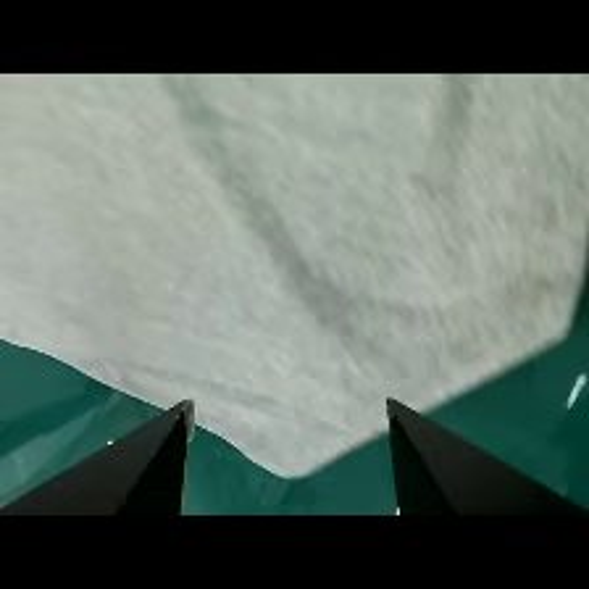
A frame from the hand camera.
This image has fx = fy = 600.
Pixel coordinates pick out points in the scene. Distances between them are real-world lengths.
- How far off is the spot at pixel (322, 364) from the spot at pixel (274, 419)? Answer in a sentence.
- Going straight from the spot at pixel (274, 419) to the spot at pixel (322, 364) covers 4.9 cm.
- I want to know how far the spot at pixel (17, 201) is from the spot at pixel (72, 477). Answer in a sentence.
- The Euclidean distance from the spot at pixel (17, 201) to the spot at pixel (72, 477) measures 26.1 cm.
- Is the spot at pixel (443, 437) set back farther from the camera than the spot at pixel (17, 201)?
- No.
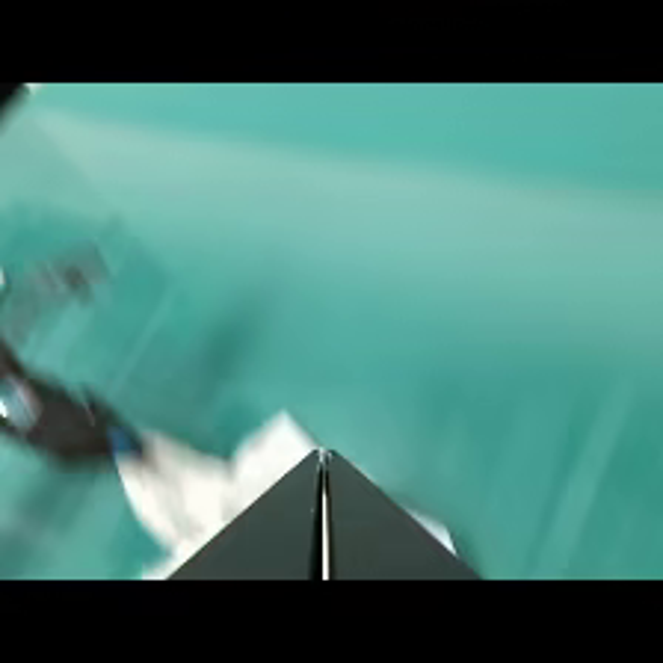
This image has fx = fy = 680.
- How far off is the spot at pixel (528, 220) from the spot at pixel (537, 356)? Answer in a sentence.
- Going straight from the spot at pixel (537, 356) to the spot at pixel (528, 220) covers 14.1 cm.
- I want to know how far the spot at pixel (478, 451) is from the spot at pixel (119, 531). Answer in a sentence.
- The Euclidean distance from the spot at pixel (478, 451) to the spot at pixel (119, 531) measures 30.8 cm.
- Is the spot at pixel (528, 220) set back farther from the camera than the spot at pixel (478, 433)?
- Yes.
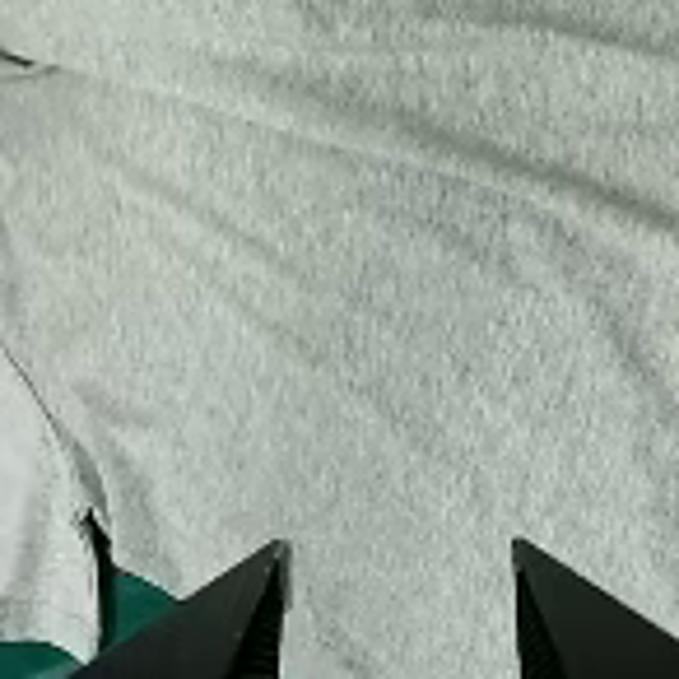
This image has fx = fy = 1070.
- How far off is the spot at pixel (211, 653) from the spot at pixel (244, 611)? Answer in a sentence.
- Going straight from the spot at pixel (244, 611) to the spot at pixel (211, 653) covers 1.3 cm.
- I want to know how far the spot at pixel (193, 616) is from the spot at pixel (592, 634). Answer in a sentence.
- The Euclidean distance from the spot at pixel (193, 616) to the spot at pixel (592, 634) measures 5.0 cm.
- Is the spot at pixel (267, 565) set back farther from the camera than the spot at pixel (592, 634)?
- Yes.
